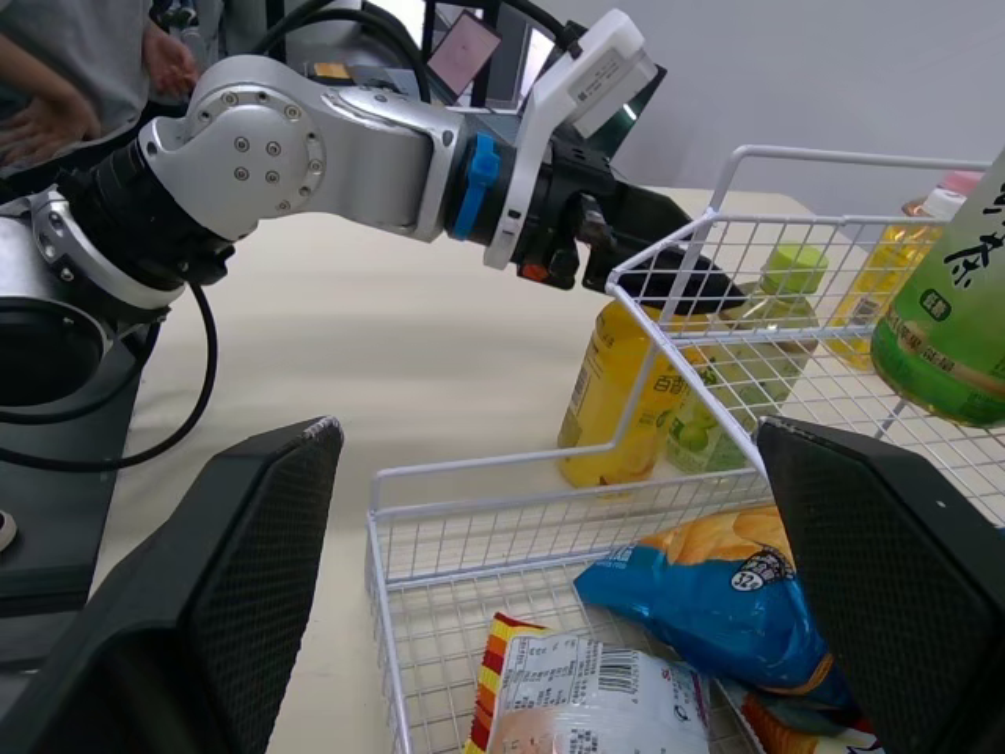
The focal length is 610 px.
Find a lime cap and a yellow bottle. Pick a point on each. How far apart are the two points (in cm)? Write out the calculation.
Lime cap: pixel (793, 267), depth ≈ 32.1 cm
Yellow bottle: pixel (619, 344), depth ≈ 30.7 cm
Gap in the image plane ≈ 10.4 cm
Depth gap = 32.1 − 30.7 = 1.4 cm
Total distance = √(gap in the image plane² + depth gap²) = √(10.4² + 1.4²) = 10.5 cm
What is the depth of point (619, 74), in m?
0.257
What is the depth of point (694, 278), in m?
0.286
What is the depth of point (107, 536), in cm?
30.0
